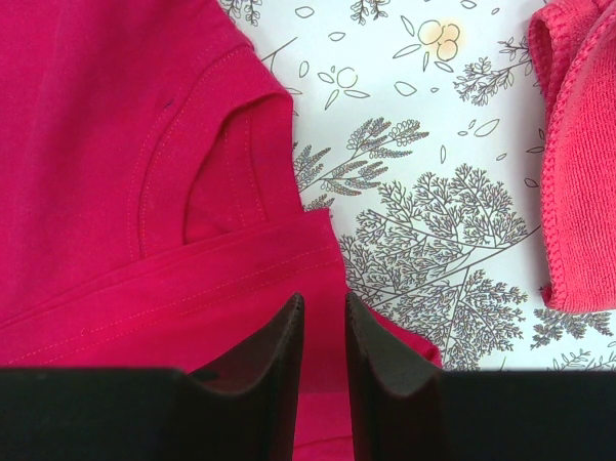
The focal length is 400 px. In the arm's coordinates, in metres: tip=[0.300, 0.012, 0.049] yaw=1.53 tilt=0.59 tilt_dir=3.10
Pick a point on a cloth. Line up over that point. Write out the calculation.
Cloth: pixel (159, 236)
Where the gripper would land: (324, 273)
Offset right in the picture ≈ -0.073 m
Offset up in the picture ≈ 0.016 m
Picture right, in the arm's axes = (cos(yaw), sin(yaw)) = (cos(1.53), sin(1.53)) = (0.041, 0.999)
Picture up, in the arm's axes = (-sin(yaw), cos(yaw)) = (-0.999, 0.041)
Move = offset right * picture right + offset up * picture up = -0.073 * (0.041, 0.999) + 0.016 * (-0.999, 0.041) = (-0.019, -0.072) m
New position = tip + move = (0.300, 0.012) + (-0.019, -0.072) = (0.281, -0.060) m
Length of the move = sqrt((-0.019)^2 + (-0.072)^2) = 0.074 m
Lined up already (within 0.02 m)? 0.074 >= 0.02, so no
